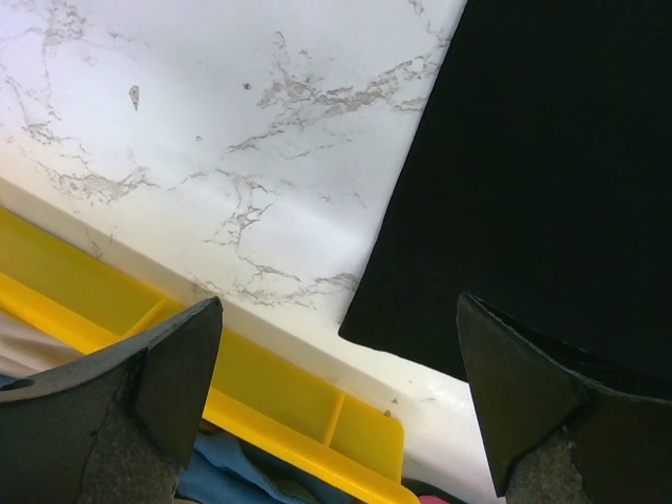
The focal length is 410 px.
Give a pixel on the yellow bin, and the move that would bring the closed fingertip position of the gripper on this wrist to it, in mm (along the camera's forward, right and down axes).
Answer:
[273, 383], offset (94, -39, 59)

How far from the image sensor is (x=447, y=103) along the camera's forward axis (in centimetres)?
16.7

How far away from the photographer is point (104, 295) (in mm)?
238

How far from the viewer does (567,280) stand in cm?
19.1

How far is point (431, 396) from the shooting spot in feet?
0.814

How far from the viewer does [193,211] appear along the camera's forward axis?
22.6 cm

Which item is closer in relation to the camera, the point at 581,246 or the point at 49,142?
the point at 581,246

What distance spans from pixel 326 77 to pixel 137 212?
0.138 m

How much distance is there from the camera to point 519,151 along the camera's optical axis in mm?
169

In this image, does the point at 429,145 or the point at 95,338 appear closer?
the point at 429,145

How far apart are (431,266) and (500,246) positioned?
1.34 inches

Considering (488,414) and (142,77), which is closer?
(488,414)

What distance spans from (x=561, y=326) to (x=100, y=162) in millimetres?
259

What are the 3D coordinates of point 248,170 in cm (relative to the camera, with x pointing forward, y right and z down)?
(20.6, -4.7, -4.2)

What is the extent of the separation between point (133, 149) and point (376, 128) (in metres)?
0.131

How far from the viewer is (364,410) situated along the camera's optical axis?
10.16 inches

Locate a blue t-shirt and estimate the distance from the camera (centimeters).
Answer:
[236, 473], 21.8 centimeters

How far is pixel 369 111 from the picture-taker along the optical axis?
17.7cm

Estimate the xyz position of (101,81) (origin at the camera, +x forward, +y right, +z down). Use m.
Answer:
(0.203, -0.120, -0.086)
